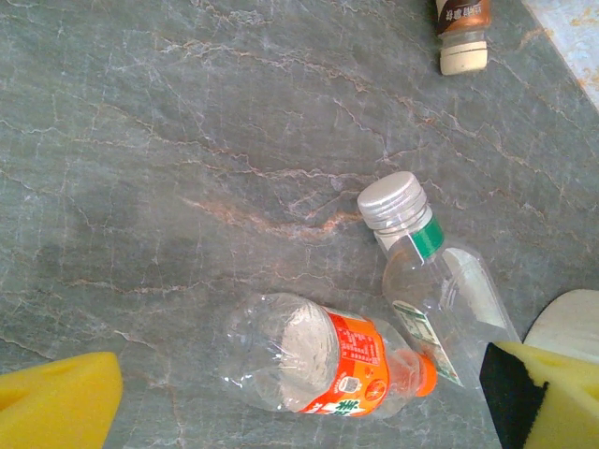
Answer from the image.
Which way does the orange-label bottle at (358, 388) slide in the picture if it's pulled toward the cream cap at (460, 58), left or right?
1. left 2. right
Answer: 2.
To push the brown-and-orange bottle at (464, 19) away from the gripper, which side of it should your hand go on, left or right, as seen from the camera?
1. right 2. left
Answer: 2.
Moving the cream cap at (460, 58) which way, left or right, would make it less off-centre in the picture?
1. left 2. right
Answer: 1.
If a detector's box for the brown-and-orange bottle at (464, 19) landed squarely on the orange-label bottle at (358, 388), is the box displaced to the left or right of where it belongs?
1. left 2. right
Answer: 1.
